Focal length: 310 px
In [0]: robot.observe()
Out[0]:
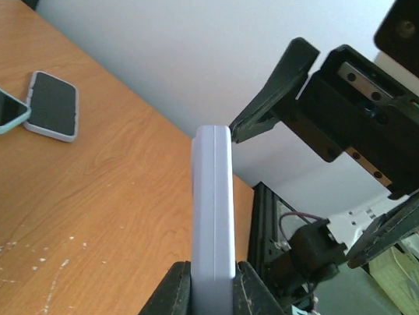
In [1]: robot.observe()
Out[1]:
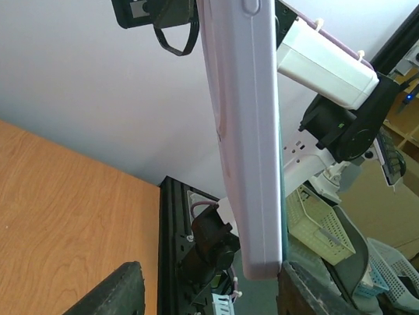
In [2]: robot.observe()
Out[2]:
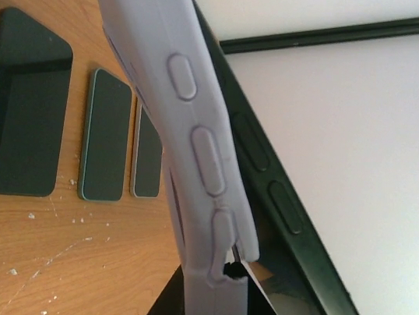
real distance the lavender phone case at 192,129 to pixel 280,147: 75.7 centimeters.
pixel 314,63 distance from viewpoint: 78.1 centimeters.
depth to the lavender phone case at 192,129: 5.1 centimeters.
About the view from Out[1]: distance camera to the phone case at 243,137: 7.5 centimeters.
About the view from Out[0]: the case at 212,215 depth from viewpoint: 8.6 centimeters.
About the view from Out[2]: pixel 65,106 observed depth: 28.8 centimeters.
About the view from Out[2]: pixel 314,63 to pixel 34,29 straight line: 68.0 centimeters.
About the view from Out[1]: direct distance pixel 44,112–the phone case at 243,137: 73.5 centimeters.
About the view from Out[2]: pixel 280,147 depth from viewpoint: 78.5 centimeters.
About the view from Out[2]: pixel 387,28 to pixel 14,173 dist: 80.5 centimeters.
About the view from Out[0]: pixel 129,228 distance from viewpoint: 43.5 centimeters.
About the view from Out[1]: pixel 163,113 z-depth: 73.5 centimeters.
